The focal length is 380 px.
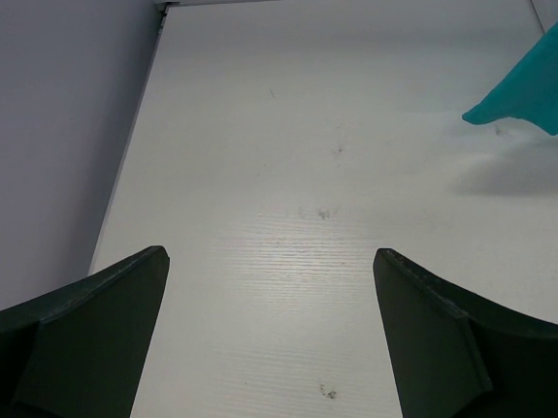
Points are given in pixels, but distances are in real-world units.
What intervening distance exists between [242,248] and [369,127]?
0.219 metres

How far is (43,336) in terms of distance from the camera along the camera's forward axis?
75 mm

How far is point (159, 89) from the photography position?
56.0cm

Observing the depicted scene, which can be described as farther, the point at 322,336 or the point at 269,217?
the point at 269,217

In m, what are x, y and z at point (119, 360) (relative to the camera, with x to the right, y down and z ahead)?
(-0.046, 0.044, 0.109)

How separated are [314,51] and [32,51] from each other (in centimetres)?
35.1

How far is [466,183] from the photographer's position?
0.425 m

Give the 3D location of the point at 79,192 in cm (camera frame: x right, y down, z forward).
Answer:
(-25.3, -2.1, 47.9)

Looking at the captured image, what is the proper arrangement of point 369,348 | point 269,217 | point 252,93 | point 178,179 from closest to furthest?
point 369,348 < point 269,217 < point 178,179 < point 252,93

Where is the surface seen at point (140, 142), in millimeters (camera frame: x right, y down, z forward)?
(-191, -92, 524)

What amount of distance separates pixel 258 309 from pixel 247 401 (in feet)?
0.289

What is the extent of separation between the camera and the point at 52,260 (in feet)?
1.433

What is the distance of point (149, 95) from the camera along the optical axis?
557 millimetres

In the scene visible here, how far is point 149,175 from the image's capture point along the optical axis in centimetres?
49.8

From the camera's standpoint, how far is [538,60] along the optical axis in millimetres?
310

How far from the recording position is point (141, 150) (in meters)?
0.517

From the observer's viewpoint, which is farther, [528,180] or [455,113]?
[455,113]

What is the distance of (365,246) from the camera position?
0.413 m

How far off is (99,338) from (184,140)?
443 mm

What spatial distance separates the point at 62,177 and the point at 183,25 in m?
0.322

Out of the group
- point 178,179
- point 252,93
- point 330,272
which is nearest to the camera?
point 330,272

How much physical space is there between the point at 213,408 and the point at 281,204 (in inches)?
8.97

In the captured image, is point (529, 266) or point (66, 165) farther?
point (66, 165)
